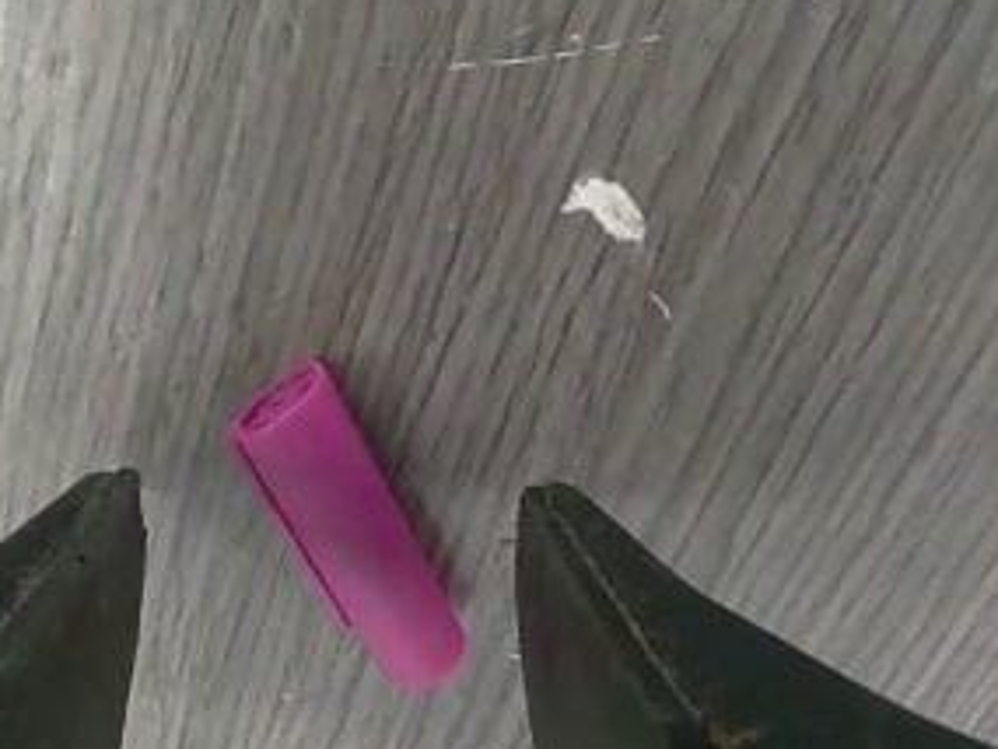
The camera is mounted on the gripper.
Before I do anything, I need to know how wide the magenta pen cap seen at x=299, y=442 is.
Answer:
Something like 1.2 centimeters.
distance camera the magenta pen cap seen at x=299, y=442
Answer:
14.5 centimeters, roughly.
